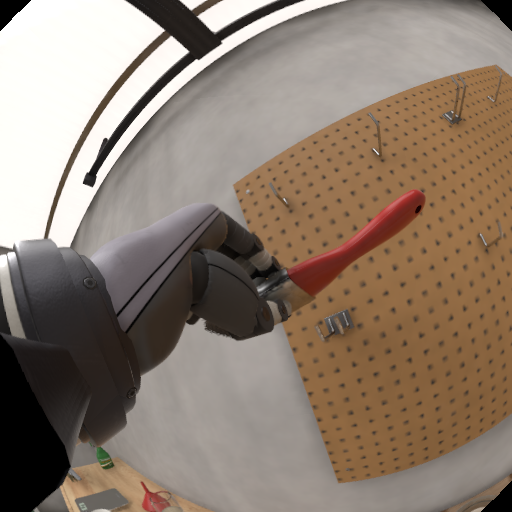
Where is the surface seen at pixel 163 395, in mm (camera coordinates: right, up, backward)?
(-255, -384, -434)

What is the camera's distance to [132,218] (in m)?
0.668

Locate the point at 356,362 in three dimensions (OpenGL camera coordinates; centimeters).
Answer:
(13.8, -14.6, -23.2)

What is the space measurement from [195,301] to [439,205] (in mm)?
328

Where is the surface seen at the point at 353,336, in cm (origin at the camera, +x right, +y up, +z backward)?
(13.3, -10.9, -24.3)

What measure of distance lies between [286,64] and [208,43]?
0.341 meters

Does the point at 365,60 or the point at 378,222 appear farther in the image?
the point at 365,60

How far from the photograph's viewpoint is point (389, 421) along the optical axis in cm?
18.1

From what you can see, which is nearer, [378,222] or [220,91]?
[378,222]

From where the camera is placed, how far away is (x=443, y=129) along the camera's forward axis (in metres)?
0.200

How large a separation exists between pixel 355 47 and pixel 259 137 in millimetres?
464

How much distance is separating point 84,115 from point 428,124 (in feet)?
4.833

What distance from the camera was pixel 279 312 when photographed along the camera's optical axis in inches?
5.18

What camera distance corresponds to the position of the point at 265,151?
1.330ft

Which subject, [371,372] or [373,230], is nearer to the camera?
[373,230]

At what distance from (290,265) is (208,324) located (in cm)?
17.1

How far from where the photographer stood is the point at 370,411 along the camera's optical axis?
0.201 meters

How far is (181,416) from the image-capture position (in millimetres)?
391

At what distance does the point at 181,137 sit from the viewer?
0.612m

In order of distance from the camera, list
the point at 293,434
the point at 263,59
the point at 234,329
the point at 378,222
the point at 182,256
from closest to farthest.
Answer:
1. the point at 182,256
2. the point at 234,329
3. the point at 378,222
4. the point at 293,434
5. the point at 263,59

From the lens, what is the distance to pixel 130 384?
0.038 m

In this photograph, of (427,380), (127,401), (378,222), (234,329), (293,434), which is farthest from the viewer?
(293,434)

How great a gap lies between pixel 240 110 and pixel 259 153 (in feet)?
0.689
